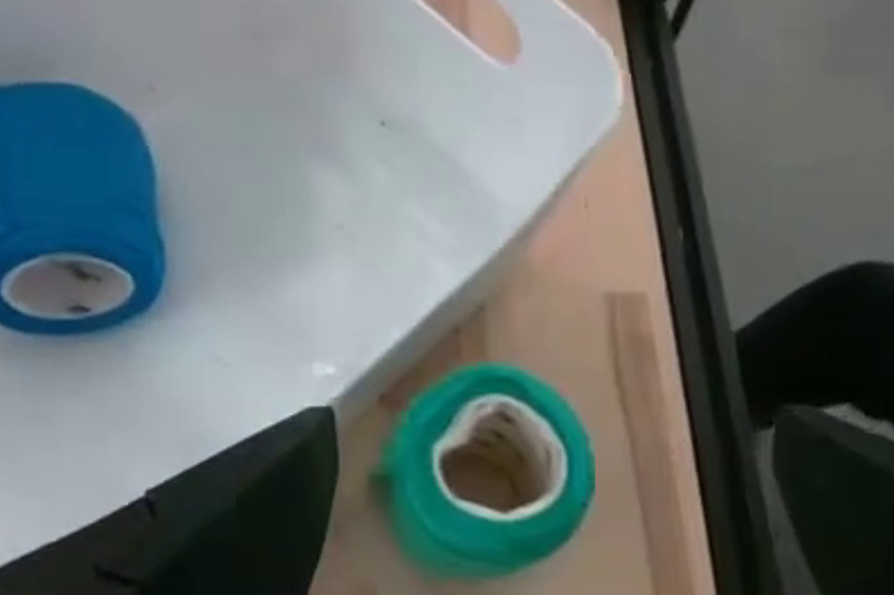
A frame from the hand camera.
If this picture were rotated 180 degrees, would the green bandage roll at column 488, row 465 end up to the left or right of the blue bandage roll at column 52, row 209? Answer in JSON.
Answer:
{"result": "left"}
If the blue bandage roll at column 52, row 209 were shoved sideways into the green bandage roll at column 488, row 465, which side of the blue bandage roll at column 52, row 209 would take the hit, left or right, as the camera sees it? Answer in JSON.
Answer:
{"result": "right"}
